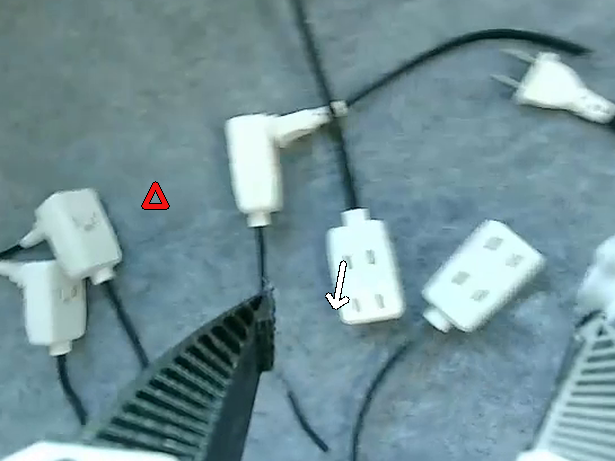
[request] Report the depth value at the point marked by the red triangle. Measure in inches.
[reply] 12.3
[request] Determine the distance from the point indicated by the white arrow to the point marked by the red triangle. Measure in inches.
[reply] 5.1
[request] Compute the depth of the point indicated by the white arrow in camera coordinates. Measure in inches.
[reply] 10.9
